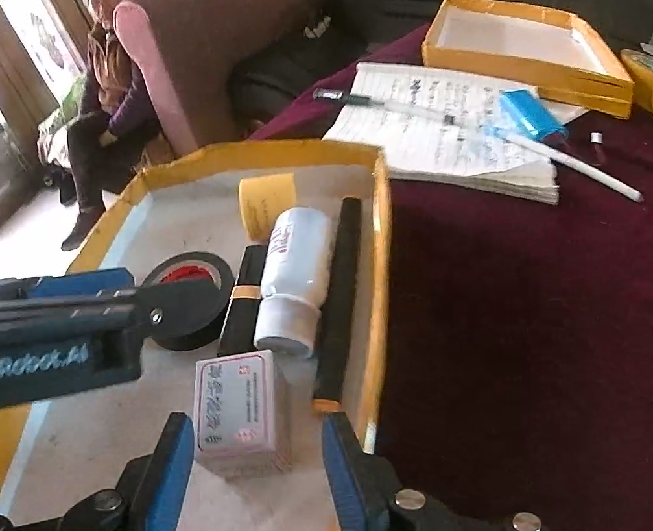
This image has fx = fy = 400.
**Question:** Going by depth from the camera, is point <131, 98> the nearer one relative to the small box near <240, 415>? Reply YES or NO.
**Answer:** NO

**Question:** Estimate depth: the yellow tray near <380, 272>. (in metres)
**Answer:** 0.173 m

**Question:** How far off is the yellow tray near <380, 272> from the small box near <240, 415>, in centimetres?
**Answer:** 8.4 cm

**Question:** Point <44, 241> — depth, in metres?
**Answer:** 1.814 m

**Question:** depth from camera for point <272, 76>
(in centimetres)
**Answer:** 118.7 cm

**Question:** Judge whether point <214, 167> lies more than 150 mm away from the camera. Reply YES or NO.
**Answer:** YES

